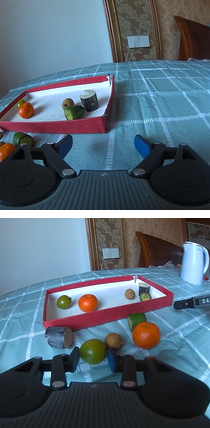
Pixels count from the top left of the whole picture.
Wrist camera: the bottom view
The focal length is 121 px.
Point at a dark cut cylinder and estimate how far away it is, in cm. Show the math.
Pixel: (58, 337)
Endpoints: (58, 348), (59, 326)
Size in the image = √((59 − 58)² + (348 − 326)²) = 22 px
Real size ≈ 3.3 cm
Depth = focal length × real size / size in the image = 121 × 3.3 / 22 = 18.1 cm
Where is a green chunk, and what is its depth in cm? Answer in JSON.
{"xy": [136, 320], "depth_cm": 19.1}
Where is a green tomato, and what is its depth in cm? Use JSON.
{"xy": [92, 351], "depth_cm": 13.5}
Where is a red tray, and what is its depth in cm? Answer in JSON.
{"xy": [97, 319], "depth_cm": 21.9}
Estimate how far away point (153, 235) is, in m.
1.14
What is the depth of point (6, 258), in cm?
57.1
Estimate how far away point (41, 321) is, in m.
0.26
